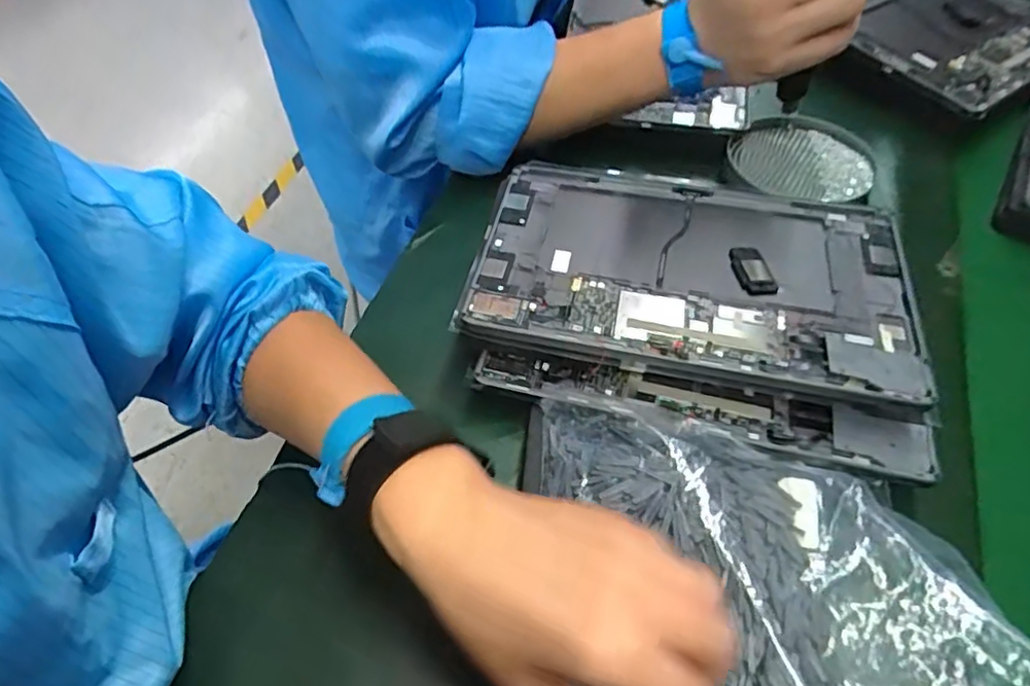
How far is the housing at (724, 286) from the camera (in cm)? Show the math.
Edge pixels: (464, 286), (929, 358)
True span ≈ 29.7 cm
Span in the image = √((929 - 464)² + (358 - 286)²) = 471 px
Focal length ≈ 630 px
Depth = focal length × true span / span in the image = 630 × 29.7 / 471 = 39.7 cm
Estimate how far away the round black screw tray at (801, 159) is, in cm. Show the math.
Edge pixels: (726, 150), (875, 168)
True span ≈ 12.7 cm
Span in the image = √((875 - 726)² + (168 - 150)²) = 150 px
Depth = focal length × true span / span in the image = 630 × 12.7 / 150 = 53.3 cm
